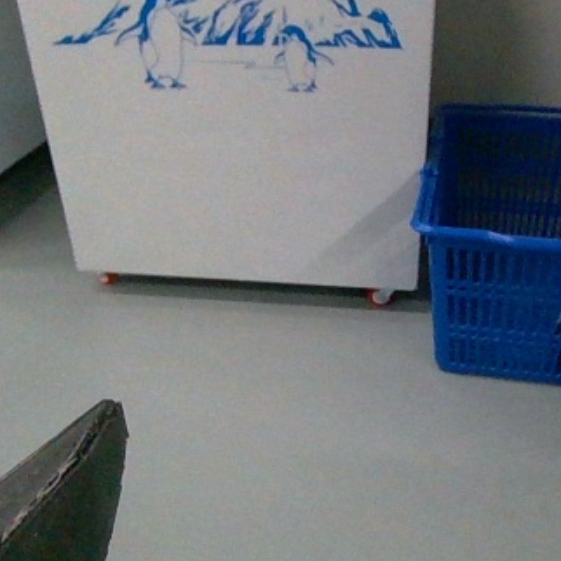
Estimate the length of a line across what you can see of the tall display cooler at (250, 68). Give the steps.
Real size ≈ 52.1 cm
Edges: (33, 68), (429, 68)
Apparent size = 429 − 33 = 396 px
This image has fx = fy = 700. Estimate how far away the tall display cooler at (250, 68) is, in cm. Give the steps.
Depth = focal length × real size ÷ apparent size = 700 × 52.1 ÷ 396 = 92.1 cm
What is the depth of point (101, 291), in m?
1.111
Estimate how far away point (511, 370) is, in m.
0.950
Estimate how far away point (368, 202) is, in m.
0.978
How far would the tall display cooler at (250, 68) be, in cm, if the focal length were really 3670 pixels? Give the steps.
Depth = focal length × real size ÷ apparent size = 3670 × 52.1 ÷ 396 = 482.8 cm
